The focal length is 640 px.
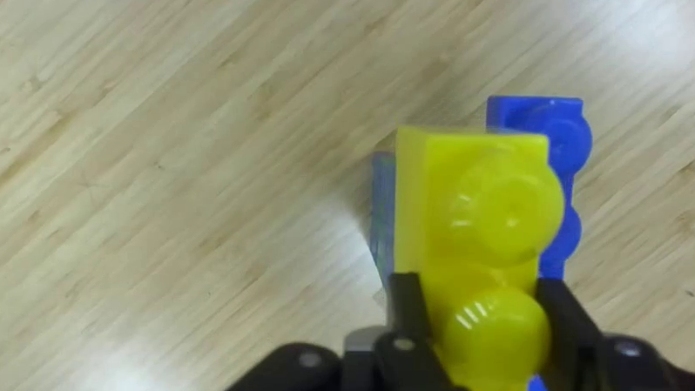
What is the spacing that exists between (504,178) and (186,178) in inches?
10.57

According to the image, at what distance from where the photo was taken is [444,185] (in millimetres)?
159

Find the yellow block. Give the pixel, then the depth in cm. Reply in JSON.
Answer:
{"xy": [501, 212], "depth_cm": 15.1}

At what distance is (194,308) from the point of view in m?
0.398

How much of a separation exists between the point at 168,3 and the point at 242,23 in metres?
0.042

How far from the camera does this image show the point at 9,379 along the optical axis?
0.401 m

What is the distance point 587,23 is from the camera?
1.246ft

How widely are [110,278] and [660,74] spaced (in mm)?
356

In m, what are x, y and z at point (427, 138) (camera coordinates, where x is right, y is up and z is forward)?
(0.020, 0.014, 0.160)

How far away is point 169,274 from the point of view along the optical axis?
39.4cm

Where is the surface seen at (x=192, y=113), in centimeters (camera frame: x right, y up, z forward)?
(-9.0, 4.7, 37.9)

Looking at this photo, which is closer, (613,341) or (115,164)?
(613,341)

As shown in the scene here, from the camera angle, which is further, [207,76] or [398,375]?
[207,76]

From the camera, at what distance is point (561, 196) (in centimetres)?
15.5

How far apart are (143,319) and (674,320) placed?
0.342 meters

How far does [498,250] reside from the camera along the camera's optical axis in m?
0.153

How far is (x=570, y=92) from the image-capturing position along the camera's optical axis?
386mm

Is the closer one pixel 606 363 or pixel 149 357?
pixel 606 363
